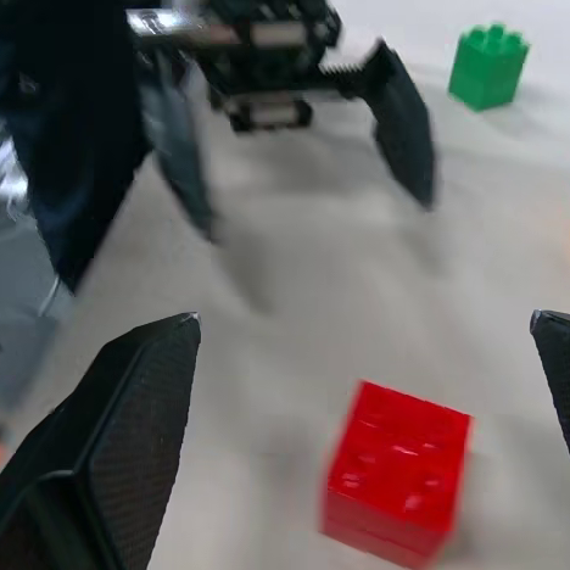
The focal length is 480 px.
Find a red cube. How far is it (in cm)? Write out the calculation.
Position in the image: (400, 471)
Edge pixels: (333, 456), (458, 498)
Size in the image = √((458 − 333)² + (498 − 456)²) = 132 px
True size ≈ 3.0 cm
Depth = focal length × true size ÷ size in the image = 480 × 3.0 ÷ 132 = 10.9 cm
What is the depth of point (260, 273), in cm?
19.3
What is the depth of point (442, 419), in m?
0.122
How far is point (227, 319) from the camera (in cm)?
17.7
